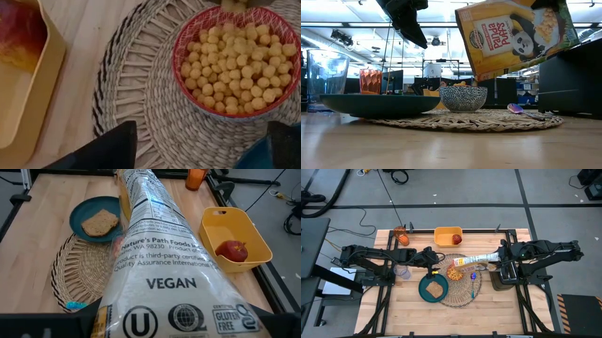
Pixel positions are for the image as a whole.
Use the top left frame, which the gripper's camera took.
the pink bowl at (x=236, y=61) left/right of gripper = right
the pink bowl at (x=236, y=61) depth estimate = 239 mm
